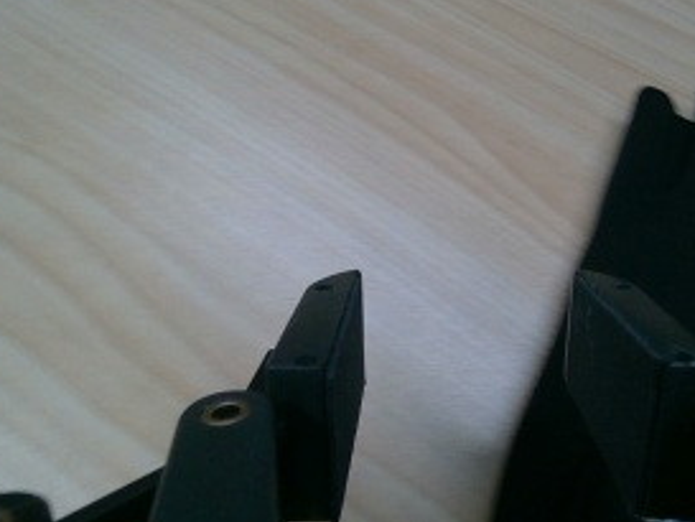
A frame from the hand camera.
Q: The surface at <57, 123> is how far from the camera?
(A) 19.0 cm
(B) 9.2 cm
A: A
Q: Estimate depth: the surface at <255, 311>.
(A) 7.6 cm
(B) 15.3 cm
A: B
Q: What depth would a depth sensor at the camera report for the surface at <520, 19>?
(A) 9.4 cm
(B) 14.3 cm
(C) 21.7 cm
A: C
Q: How much farther off is the surface at <505, 194> than the surface at <502, 454>?
(A) 4.1 cm
(B) 6.8 cm
A: A
Q: Is the surface at <306, 148> more than 13 cm from where the picture was taken?
(A) Yes
(B) No
A: A
Q: Please tell me the depth of the surface at <243, 232> as seen from the camera.
(A) 5.5 cm
(B) 9.6 cm
(C) 16.7 cm
A: C
Q: Find the distance between the surface at <243, 232> and the surface at <502, 454>.
(A) 2.3 cm
(B) 1.2 cm
(C) 9.5 cm
(D) 4.7 cm
A: C
Q: If I drew a straight line from the surface at <306, 148> to the surface at <57, 123>, how long would it be?
(A) 11.8 cm
(B) 7.9 cm
(C) 17.4 cm
A: B
